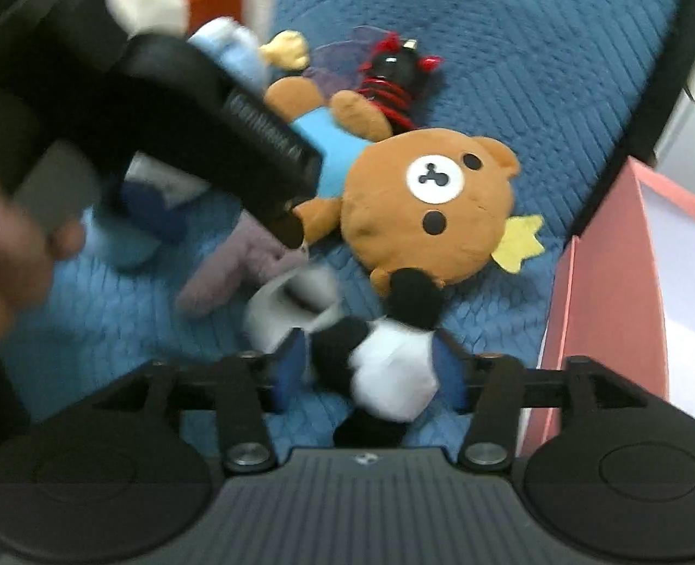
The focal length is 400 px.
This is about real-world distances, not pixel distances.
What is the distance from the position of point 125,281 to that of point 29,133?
18.1 cm

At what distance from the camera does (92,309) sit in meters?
0.243

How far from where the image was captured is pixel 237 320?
0.256m

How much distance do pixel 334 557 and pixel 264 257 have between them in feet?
0.697

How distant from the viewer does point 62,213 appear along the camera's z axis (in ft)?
0.352

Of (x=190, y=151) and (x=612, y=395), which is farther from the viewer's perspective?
(x=190, y=151)

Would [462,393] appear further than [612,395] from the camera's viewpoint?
Yes

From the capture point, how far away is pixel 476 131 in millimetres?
320

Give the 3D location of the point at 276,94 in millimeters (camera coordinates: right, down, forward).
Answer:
(-56, -142, 283)

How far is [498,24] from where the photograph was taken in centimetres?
25.3

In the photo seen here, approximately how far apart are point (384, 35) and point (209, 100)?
0.882 ft

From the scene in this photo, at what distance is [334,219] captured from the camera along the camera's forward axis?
28.2cm

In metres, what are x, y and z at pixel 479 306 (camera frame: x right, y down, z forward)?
(0.094, 0.018, 0.279)

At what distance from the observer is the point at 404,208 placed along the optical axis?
0.240m

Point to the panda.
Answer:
(384, 362)

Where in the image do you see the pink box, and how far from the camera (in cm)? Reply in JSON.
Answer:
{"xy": [607, 258], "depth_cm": 22.2}

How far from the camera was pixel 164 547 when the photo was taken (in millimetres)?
39

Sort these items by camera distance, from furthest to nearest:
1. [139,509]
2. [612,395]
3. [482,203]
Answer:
1. [482,203]
2. [612,395]
3. [139,509]

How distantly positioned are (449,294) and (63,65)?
0.261 m
